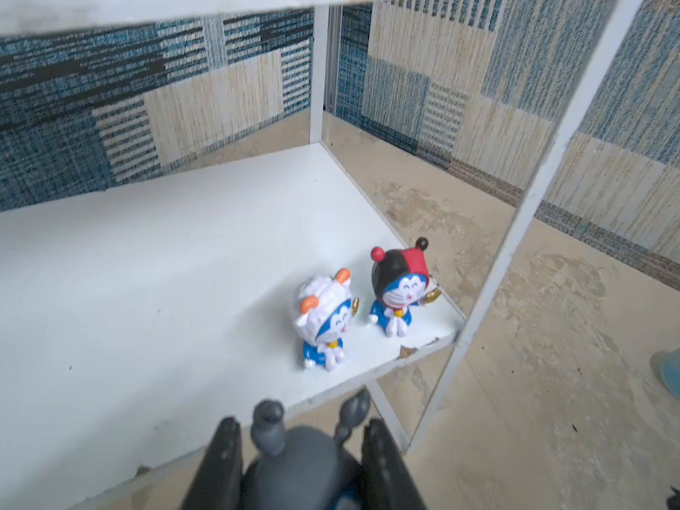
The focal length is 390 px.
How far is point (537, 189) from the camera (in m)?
0.156
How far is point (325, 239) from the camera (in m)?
0.263
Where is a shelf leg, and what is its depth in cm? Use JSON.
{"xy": [591, 69], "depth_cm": 12.8}
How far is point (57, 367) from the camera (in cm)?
19.3
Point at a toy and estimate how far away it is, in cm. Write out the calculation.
Location: (399, 277)
Edges: (375, 294), (434, 281)
Apparent span = √((434 - 375)² + (294 - 281)²) = 60 px
True span ≈ 3.0 cm
Depth = focal length × true span / apparent span = 390 × 3.0 / 60 = 19.5 cm
